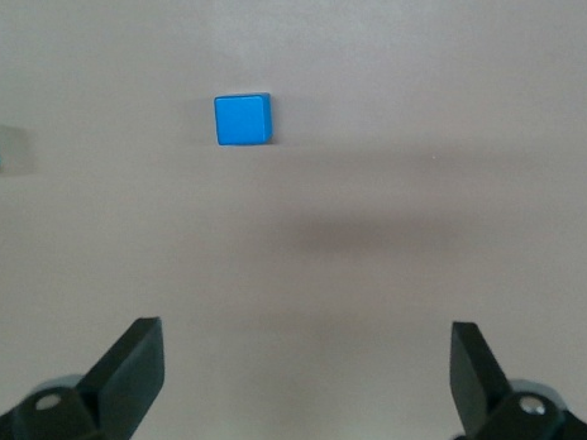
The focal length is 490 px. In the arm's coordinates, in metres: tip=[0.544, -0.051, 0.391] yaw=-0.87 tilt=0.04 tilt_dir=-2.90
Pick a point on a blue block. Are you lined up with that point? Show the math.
Blue block: at (243, 114)
Where the gripper would land: (336, 153)
Gap right in the picture ≈ -0.094 m
Gap up in the picture ≈ 0.049 m
Picture right, in the arm's axes = (cos(yaw), sin(yaw)) = (cos(-0.87), sin(-0.87)) = (0.645, -0.764)
Picture up, in the arm's axes = (-sin(yaw), cos(yaw)) = (0.764, 0.645)
Move = gap right · picture right + gap up · picture up = -0.094 · (0.645, -0.764) + 0.049 · (0.764, 0.645) = (-0.023, 0.103) m
Goal = tip + move = (0.544, -0.051) + (-0.023, 0.103) = (0.521, 0.052) m
Distance to move = √((-0.023)² + 0.103²) = 0.106 m
Lined up (within 0.02 m)? 0.106 ≥ 0.02, so no
